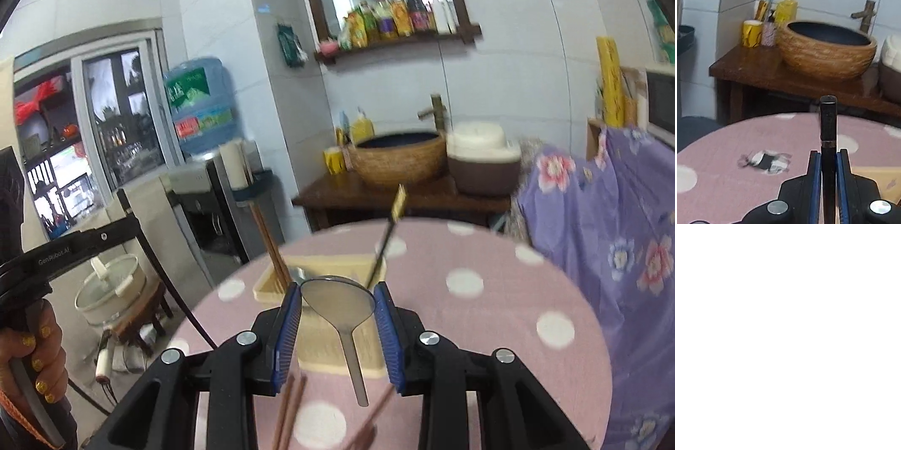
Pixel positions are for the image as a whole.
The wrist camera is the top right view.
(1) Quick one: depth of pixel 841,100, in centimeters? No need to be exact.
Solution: approx. 86 centimeters
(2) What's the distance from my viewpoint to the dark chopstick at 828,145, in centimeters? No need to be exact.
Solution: approx. 11 centimeters
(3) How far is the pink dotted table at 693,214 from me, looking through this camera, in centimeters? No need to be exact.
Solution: approx. 39 centimeters
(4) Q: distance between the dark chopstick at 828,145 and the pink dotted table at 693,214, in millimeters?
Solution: approx. 370 millimeters
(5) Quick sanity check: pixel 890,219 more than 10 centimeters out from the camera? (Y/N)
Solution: N
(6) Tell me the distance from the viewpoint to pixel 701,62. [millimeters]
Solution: approx. 974 millimeters
